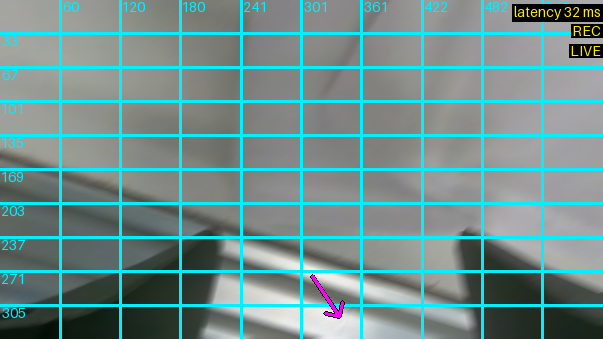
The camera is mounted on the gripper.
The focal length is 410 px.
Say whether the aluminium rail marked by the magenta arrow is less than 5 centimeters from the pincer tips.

Nope

